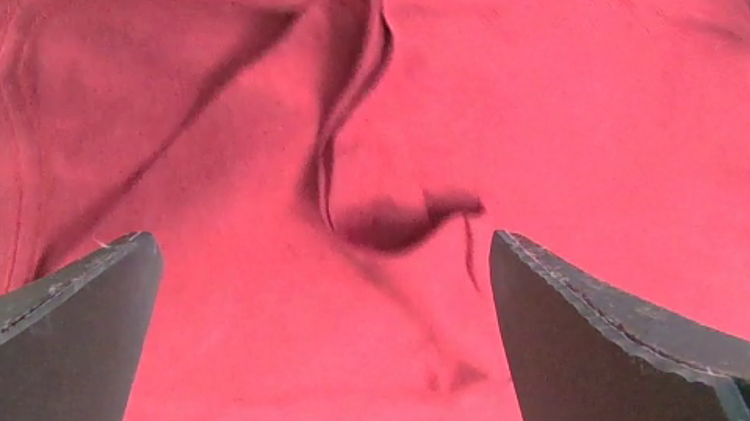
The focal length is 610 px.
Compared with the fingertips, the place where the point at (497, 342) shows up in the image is lower.
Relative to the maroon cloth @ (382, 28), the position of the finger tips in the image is lower.
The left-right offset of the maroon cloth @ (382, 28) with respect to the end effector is 1.8 cm to the right.
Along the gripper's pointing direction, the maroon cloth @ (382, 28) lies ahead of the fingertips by 8.4 cm.
